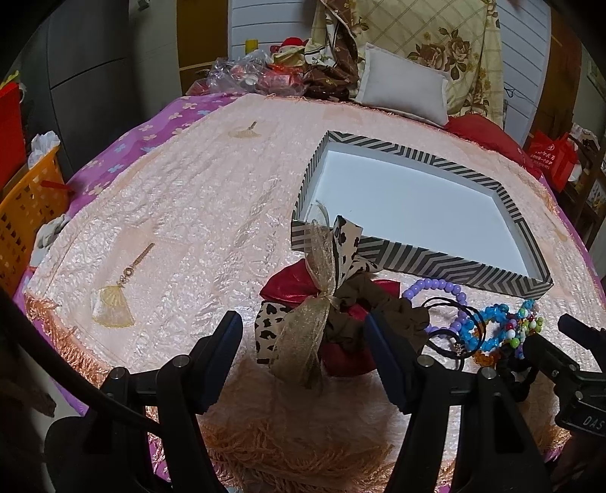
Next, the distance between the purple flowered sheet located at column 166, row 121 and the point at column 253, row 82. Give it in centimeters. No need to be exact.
Roughly 44 cm in a straight line.
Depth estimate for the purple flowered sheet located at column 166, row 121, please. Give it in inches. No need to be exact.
The depth is 19 in.
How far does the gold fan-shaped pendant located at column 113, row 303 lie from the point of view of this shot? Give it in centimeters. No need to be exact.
Estimated at 16 cm.
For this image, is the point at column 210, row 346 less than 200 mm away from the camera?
yes
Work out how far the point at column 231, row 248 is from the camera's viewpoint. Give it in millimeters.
Looks like 214 mm.
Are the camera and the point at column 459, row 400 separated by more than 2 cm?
yes
